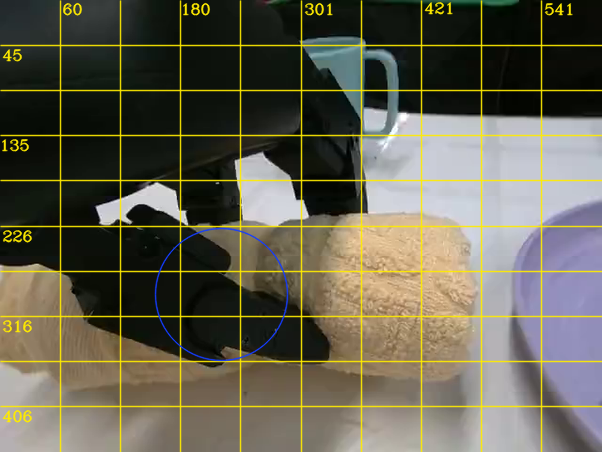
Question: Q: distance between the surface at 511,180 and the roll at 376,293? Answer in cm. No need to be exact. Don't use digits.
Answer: Twenty-three centimetres

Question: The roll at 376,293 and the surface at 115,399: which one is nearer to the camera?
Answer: The roll at 376,293

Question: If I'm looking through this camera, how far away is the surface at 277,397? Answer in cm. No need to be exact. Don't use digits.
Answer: Sixteen centimetres

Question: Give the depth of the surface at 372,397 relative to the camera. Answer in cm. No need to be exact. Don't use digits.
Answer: Fifteen centimetres

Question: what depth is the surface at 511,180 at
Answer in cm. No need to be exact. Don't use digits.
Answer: Twenty-eight centimetres

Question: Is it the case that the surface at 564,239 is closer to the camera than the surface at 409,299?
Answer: No

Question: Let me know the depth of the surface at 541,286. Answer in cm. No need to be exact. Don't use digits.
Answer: Eighteen centimetres

